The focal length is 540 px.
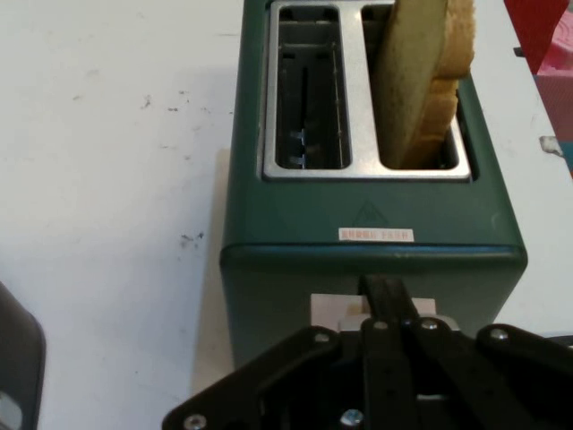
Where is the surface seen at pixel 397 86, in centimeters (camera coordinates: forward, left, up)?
(30.1, -6.1, 7.1)

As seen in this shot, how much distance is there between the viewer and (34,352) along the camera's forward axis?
0.357 meters

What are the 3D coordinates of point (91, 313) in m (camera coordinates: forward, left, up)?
(0.394, 0.141, -0.072)

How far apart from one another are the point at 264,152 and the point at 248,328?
0.287ft

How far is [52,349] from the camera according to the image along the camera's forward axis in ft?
1.239

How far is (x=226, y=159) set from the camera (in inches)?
19.07

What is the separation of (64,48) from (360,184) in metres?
0.465

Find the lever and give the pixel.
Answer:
(333, 309)

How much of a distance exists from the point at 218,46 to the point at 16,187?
251 millimetres

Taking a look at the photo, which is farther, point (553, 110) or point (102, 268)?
point (553, 110)

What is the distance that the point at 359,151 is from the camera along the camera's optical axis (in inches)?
10.03

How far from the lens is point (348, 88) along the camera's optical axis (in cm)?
28.4

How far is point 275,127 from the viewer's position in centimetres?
26.7

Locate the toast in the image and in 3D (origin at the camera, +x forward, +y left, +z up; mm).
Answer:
(420,80), at (265, -65, 65)

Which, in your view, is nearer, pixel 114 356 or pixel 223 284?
pixel 223 284

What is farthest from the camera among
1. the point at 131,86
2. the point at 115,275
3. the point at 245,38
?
the point at 131,86

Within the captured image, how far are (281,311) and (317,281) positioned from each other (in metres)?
0.032

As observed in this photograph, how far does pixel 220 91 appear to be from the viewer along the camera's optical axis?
53.9cm

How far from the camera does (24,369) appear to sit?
336mm
